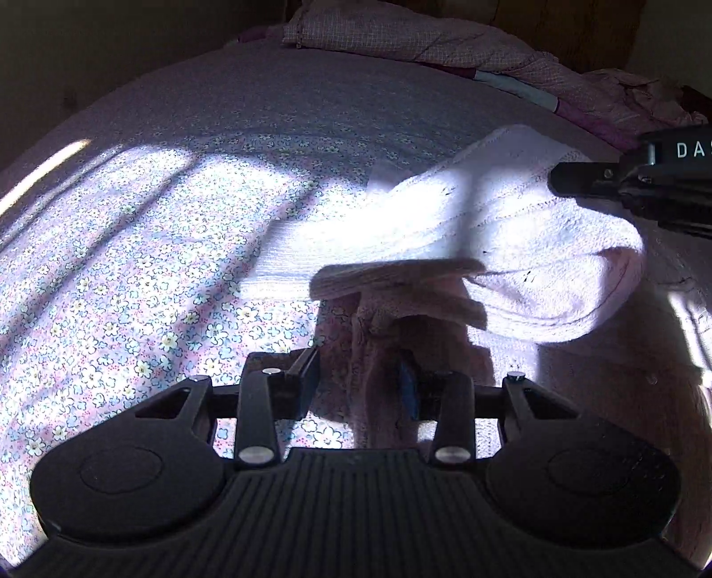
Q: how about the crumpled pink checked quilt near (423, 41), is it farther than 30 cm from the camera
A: yes
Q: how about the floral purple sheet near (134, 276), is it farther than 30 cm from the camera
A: no
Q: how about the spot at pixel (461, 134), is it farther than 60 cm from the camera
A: no
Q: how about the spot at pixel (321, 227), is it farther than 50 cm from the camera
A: no
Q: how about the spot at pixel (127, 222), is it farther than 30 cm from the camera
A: no
